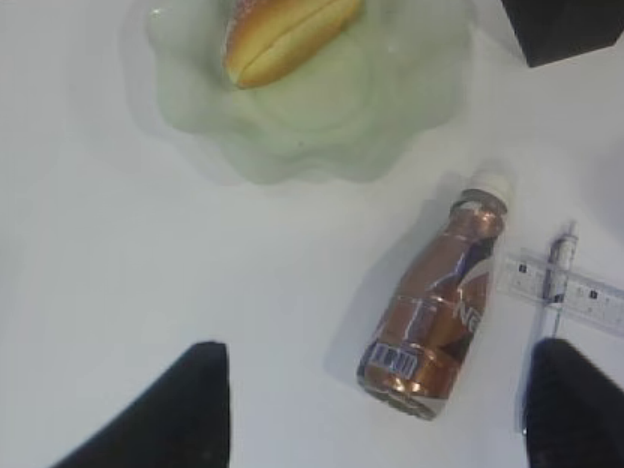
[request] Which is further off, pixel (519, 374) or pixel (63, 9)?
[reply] Pixel (63, 9)
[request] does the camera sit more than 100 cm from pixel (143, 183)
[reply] No
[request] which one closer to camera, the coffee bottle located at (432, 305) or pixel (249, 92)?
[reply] The coffee bottle located at (432, 305)
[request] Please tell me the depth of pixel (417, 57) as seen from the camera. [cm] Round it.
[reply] 53 cm
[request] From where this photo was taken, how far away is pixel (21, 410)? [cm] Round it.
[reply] 49 cm
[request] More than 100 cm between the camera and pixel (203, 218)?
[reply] No
